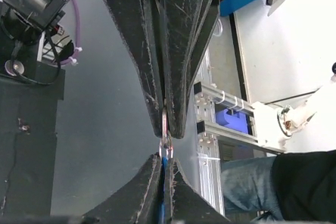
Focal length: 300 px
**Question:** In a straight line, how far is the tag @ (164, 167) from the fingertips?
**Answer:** About 21 mm.

